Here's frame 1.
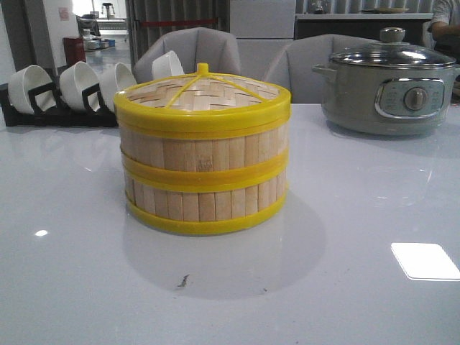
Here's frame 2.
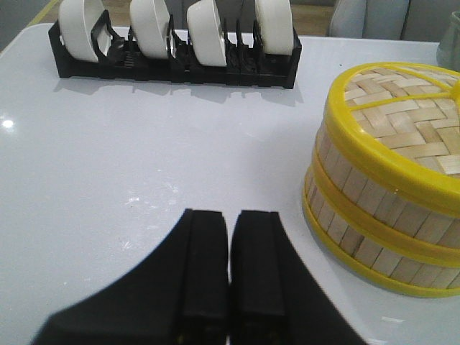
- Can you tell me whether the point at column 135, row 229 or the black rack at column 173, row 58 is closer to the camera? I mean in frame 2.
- The point at column 135, row 229 is nearer.
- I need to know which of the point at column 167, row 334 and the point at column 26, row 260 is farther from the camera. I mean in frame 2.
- The point at column 26, row 260, it's more distant.
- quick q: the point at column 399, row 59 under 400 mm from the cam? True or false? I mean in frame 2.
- false
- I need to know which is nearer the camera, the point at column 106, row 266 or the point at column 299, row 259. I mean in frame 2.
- The point at column 299, row 259 is nearer the lens.
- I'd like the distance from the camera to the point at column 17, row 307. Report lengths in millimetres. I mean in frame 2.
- I'd say 314 mm.
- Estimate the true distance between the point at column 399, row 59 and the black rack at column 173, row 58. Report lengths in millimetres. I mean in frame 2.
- Around 483 mm, point to point.
